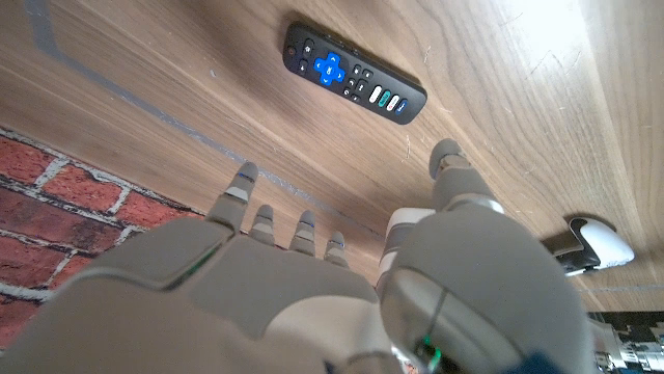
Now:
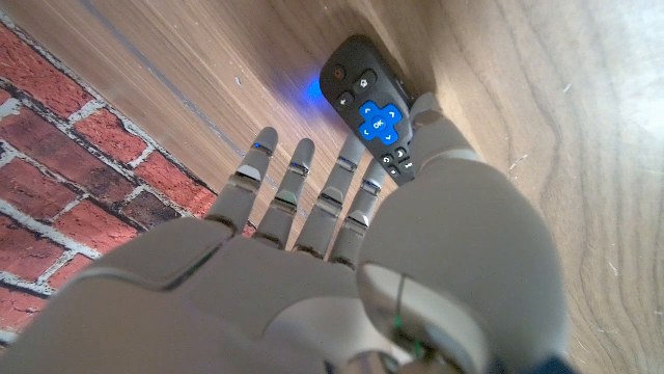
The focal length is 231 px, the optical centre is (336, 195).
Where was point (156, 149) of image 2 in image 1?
[131, 189]
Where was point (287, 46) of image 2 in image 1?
[251, 25]
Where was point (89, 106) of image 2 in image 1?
[53, 166]
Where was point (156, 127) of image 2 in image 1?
[131, 163]
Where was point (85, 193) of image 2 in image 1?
[73, 250]
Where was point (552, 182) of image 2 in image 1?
[451, 60]
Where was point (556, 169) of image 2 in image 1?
[449, 49]
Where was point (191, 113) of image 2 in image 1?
[169, 128]
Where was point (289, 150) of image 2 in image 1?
[267, 123]
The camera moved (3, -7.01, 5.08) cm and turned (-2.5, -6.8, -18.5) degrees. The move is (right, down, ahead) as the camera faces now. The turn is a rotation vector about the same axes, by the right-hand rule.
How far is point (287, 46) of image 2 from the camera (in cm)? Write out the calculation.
Match in image 1: (251, 25)
Lens distortion: small, but non-square pixels can throw off triangulation
Depth by eye ~ 15.4 cm
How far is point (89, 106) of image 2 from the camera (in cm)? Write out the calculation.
Match in image 1: (53, 166)
Lens distortion: small, but non-square pixels can throw off triangulation
Depth by eye ~ 41.3 cm
